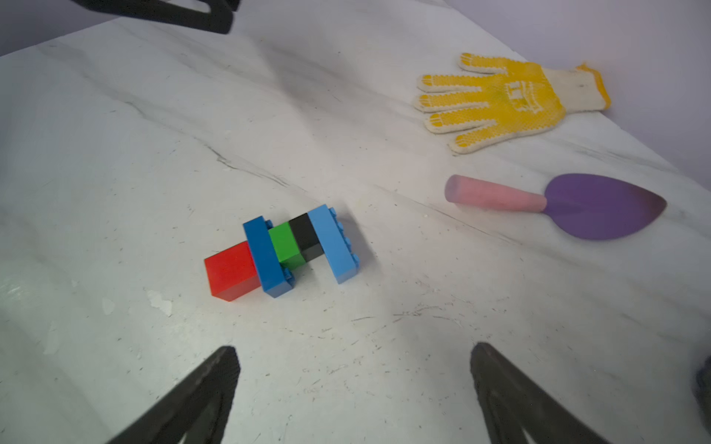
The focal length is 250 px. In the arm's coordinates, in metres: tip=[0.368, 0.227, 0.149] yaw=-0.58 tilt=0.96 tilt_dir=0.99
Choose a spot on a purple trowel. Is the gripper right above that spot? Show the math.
Purple trowel: at (598, 207)
Where the gripper would land: (351, 360)
Offset right in the image ≈ 0.248 m
Offset up in the image ≈ 0.130 m
Image right, in the arm's axes = (cos(yaw), sin(yaw)) = (cos(-0.58), sin(-0.58)) = (0.836, -0.548)
Image up, in the arm's axes = (-sin(yaw), cos(yaw)) = (0.548, 0.836)
Move = offset right × image right + offset up × image up = 0.248 × (0.836, -0.548) + 0.130 × (0.548, 0.836) = (0.279, -0.027) m
New position = tip + move = (0.368, 0.227) + (0.279, -0.027) = (0.647, 0.200) m
Distance to move = √(0.279² + (-0.027)²) = 0.280 m
Lined up (within 0.02 m)? 0.280 ≥ 0.02, so no
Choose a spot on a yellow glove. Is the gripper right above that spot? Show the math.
Yellow glove: at (517, 102)
Where the gripper would land: (351, 360)
Offset right in the image ≈ 0.210 m
Offset up in the image ≈ 0.275 m
Image right, in the arm's axes = (cos(yaw), sin(yaw)) = (cos(-0.58), sin(-0.58)) = (0.836, -0.548)
Image up, in the arm's axes = (-sin(yaw), cos(yaw)) = (0.548, 0.836)
Move = offset right × image right + offset up × image up = 0.210 × (0.836, -0.548) + 0.275 × (0.548, 0.836) = (0.326, 0.115) m
New position = tip + move = (0.368, 0.227) + (0.326, 0.115) = (0.694, 0.342) m
Distance to move = √(0.326² + 0.115²) = 0.346 m
Lined up (within 0.02 m)? 0.346 ≥ 0.02, so no
